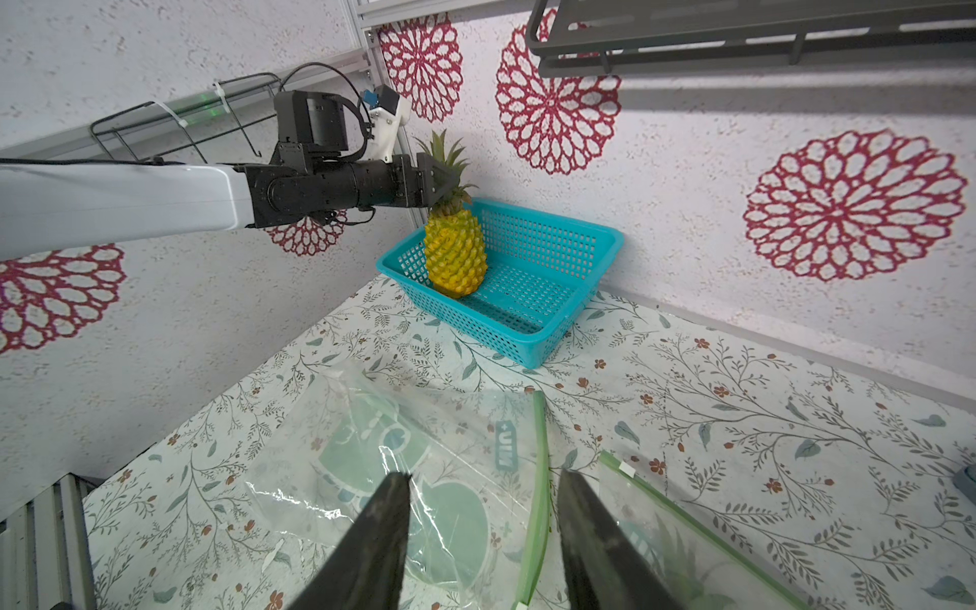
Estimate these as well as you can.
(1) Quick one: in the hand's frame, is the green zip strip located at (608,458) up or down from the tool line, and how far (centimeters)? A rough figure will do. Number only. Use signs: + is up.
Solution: -21
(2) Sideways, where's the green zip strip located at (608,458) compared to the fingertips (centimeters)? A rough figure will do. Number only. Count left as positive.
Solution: -13
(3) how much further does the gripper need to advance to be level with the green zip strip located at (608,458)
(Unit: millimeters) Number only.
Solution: 188
